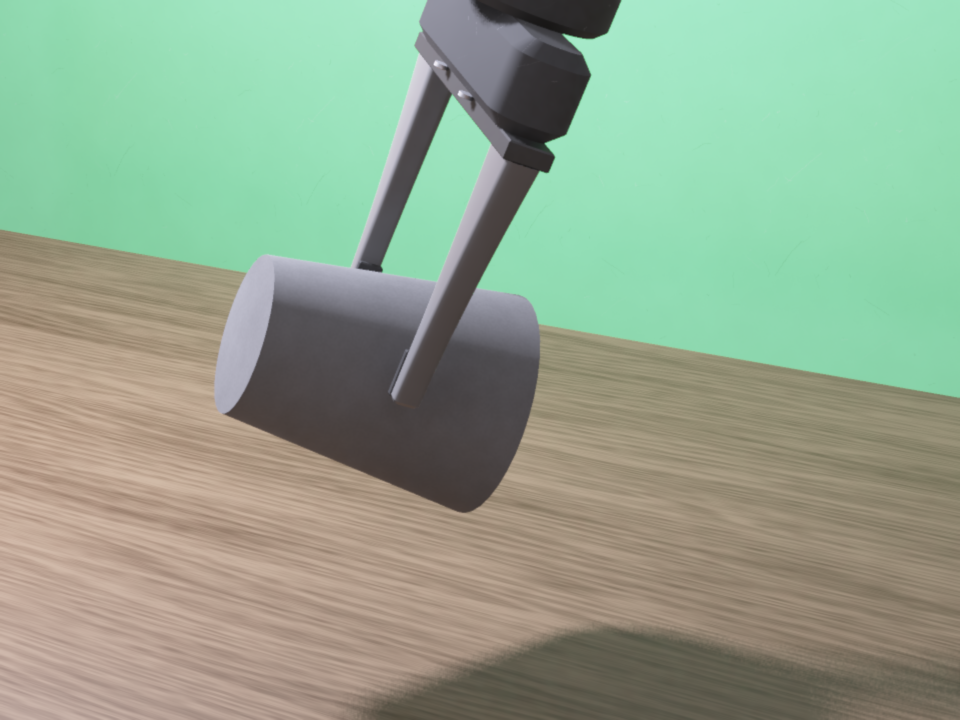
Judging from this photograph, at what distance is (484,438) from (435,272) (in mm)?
623

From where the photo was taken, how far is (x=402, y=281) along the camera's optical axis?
669 millimetres

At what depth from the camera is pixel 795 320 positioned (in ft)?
3.766

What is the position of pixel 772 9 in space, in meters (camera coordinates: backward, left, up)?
(-1.111, -0.156, 0.187)

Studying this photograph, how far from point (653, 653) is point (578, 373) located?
0.327m

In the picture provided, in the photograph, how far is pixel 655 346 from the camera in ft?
3.503

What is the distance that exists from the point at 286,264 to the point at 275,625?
14.4 centimetres

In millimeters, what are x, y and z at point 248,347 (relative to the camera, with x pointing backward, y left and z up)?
(-653, 72, 4)

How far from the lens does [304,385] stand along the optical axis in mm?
644

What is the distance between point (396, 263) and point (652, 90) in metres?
0.215

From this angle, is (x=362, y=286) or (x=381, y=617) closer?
(x=362, y=286)

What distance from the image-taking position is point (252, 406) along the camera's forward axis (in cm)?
64.9

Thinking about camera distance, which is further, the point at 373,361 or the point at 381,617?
the point at 381,617

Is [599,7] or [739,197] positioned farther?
[739,197]

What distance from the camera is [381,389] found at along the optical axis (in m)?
0.648

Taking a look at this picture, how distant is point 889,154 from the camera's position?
1094mm

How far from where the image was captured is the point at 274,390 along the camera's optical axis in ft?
2.112
